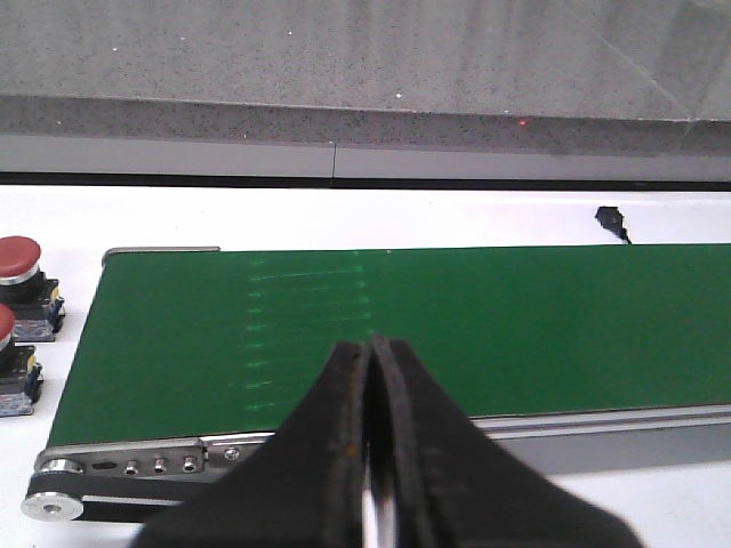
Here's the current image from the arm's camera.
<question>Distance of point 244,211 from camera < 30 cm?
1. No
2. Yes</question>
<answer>1</answer>
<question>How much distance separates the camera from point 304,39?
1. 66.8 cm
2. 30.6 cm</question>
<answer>1</answer>
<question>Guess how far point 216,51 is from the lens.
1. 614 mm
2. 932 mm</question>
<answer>1</answer>
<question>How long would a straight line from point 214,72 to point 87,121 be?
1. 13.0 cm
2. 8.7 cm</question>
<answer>1</answer>
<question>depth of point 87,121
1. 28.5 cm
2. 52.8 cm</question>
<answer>2</answer>
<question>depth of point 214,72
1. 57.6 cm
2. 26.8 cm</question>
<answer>1</answer>
